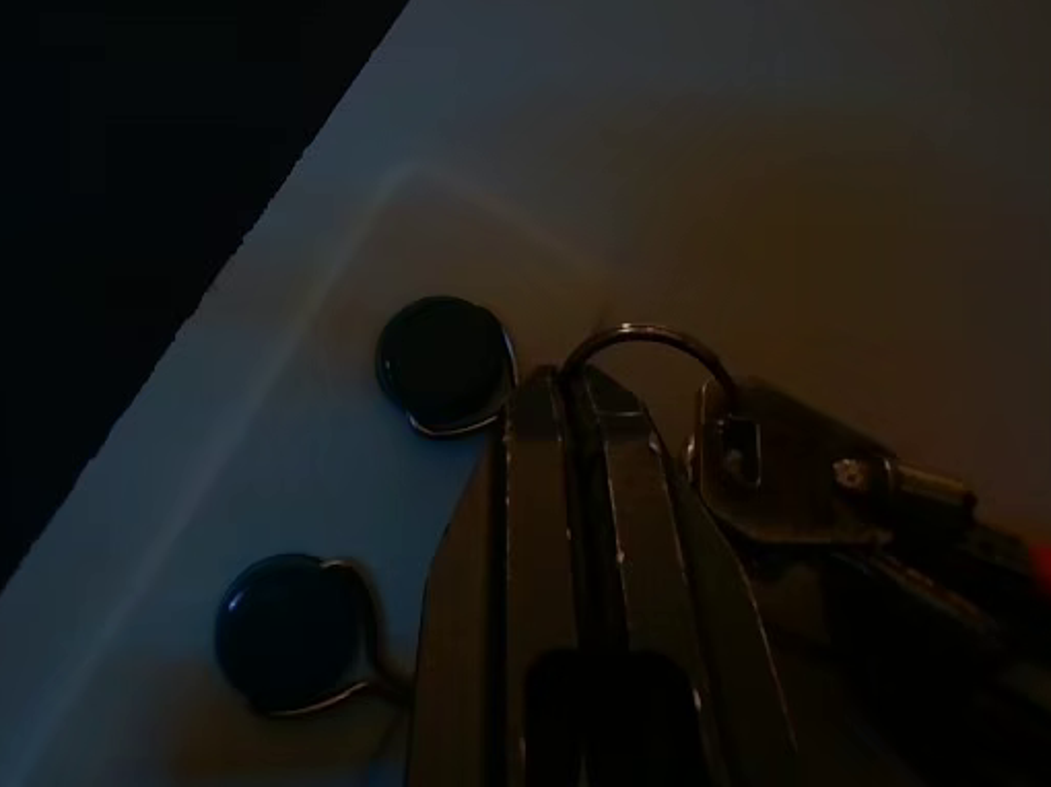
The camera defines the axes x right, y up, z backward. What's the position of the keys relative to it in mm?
(43, -26, -107)
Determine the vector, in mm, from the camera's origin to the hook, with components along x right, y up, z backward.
(-7, -9, -120)
